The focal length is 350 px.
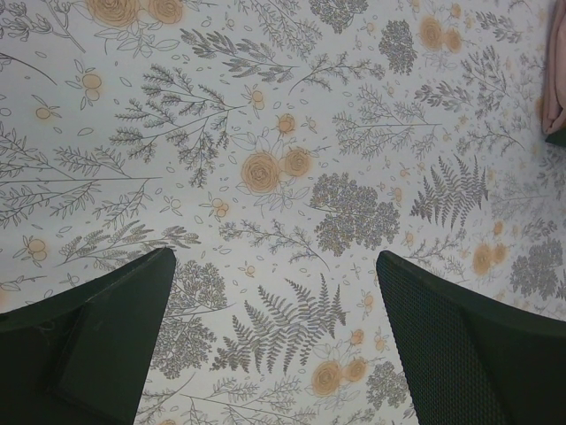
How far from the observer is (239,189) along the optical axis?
1.059 ft

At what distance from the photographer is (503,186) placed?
506 millimetres

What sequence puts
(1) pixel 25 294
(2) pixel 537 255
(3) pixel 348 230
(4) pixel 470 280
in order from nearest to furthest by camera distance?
1. (1) pixel 25 294
2. (3) pixel 348 230
3. (4) pixel 470 280
4. (2) pixel 537 255

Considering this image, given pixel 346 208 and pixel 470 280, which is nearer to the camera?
pixel 346 208

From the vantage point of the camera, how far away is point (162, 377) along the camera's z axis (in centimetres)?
30.2

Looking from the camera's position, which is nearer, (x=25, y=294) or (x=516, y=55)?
(x=25, y=294)

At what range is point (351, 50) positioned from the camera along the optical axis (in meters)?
0.370

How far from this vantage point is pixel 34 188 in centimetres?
25.2

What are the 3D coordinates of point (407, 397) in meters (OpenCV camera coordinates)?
(0.169, 0.235, 0.444)

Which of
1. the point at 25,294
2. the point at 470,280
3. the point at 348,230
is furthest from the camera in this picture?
the point at 470,280

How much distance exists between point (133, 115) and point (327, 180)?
0.644 ft

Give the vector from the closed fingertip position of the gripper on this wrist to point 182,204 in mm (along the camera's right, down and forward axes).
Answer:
(-80, -27, 151)

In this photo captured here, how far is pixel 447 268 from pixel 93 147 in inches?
17.26

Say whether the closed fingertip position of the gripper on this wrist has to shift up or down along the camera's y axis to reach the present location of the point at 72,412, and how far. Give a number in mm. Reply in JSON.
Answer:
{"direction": "down", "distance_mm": 27}

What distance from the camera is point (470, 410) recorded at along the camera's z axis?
0.258 ft

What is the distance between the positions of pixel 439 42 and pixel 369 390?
1.424 ft

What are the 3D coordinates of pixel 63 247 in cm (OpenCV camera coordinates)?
(-16.2, 2.4, 26.2)

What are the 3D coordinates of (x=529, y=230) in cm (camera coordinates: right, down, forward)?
(40.2, 2.4, 54.5)

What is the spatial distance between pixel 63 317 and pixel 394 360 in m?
0.433

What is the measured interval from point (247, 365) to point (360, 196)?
0.701 feet

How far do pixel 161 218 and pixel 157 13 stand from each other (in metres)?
0.168

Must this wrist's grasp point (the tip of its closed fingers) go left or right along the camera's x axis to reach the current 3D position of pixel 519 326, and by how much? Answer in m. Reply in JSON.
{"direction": "right", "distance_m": 0.051}

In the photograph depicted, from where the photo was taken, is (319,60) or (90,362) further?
(319,60)

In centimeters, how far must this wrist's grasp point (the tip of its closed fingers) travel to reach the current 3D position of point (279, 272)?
20.2

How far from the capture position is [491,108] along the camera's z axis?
1.581 ft

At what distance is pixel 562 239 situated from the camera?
593 millimetres

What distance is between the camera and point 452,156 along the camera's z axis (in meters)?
0.452
